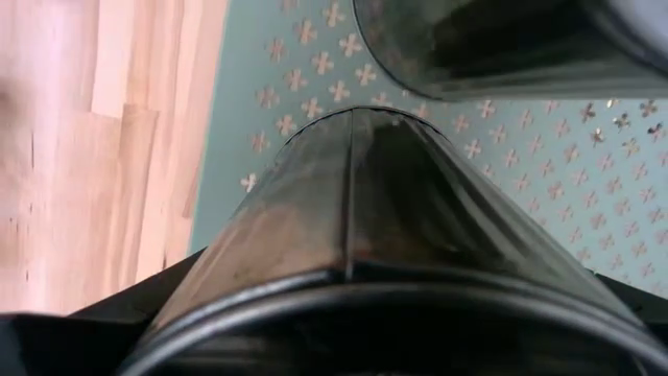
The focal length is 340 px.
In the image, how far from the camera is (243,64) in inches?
10.23

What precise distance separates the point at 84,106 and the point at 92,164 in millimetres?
45

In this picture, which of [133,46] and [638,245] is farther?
[638,245]

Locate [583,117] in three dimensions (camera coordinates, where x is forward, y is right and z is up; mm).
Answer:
(294, 217, 65)

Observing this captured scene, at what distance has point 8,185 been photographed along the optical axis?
0.874 feet

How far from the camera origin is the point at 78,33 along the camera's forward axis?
0.804 ft

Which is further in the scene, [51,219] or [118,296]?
[51,219]

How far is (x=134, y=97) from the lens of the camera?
0.850ft

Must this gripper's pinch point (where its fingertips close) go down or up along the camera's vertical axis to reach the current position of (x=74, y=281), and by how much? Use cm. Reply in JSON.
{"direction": "down", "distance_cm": 5.9}

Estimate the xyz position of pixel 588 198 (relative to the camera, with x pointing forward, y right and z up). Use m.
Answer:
(0.313, 0.235, -0.007)

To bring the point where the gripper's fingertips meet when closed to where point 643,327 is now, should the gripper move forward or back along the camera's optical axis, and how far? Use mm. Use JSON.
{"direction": "back", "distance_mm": 54}

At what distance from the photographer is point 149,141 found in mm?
268

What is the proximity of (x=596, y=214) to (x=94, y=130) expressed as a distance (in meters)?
0.446

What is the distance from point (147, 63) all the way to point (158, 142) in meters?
0.060

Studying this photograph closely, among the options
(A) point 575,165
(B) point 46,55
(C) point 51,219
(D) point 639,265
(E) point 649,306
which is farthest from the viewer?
(D) point 639,265

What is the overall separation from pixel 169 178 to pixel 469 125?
0.833 feet

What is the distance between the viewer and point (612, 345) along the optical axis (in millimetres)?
61

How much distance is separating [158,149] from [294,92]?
119 millimetres

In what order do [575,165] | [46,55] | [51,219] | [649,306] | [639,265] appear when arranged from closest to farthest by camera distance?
[649,306]
[46,55]
[51,219]
[575,165]
[639,265]

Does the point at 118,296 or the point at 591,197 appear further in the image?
the point at 591,197

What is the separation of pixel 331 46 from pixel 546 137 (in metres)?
0.202

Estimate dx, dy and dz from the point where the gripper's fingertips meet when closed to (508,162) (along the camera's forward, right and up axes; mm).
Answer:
(188, 142, 45)

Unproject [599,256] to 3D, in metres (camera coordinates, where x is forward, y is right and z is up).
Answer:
(0.330, 0.259, -0.064)

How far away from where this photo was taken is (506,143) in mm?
293

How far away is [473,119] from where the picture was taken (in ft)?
0.936

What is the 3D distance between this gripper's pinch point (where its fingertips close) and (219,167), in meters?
0.202

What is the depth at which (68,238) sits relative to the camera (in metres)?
0.281
